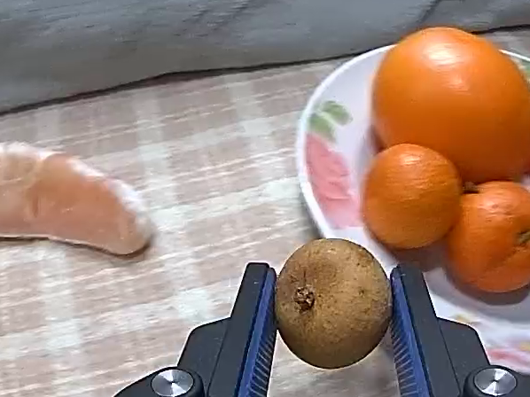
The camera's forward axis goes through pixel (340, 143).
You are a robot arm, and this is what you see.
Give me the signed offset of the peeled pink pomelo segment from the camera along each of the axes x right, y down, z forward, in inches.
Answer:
(-5.0, 0.7, 7.2)
